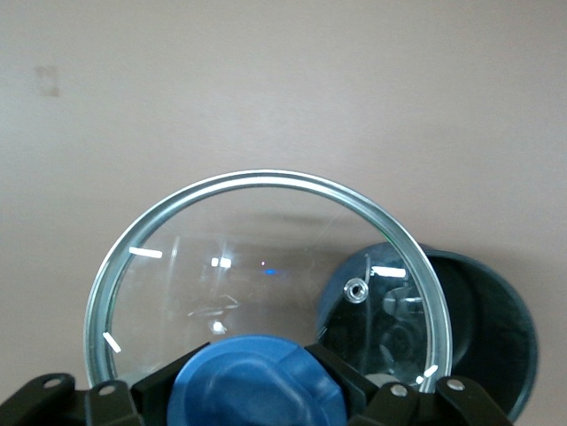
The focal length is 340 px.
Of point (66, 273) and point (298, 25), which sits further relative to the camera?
point (66, 273)

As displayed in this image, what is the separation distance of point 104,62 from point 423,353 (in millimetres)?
365

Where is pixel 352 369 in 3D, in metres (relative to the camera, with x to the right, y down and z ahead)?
(0.023, 0.054, 0.121)

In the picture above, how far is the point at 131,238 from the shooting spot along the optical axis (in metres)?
0.161

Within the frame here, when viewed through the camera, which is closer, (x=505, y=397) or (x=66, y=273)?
(x=505, y=397)

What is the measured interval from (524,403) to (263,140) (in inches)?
12.02

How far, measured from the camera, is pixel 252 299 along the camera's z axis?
29.5cm

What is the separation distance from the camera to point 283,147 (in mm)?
330

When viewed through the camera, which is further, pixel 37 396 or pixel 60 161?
pixel 60 161

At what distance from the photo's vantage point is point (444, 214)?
12.99 inches

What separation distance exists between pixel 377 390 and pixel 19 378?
1.382ft

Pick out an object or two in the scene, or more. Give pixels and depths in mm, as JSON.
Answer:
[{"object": "lid", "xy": [266, 266], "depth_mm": 303}, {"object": "pot", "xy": [487, 329], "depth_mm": 311}]

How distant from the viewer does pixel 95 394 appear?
0.103 meters

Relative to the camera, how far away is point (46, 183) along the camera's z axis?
0.343 m

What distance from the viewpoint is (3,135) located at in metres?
0.340

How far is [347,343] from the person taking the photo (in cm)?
25.9

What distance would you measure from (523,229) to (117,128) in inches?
16.01

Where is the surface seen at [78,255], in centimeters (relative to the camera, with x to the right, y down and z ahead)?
(-21.2, 3.9, 34.8)
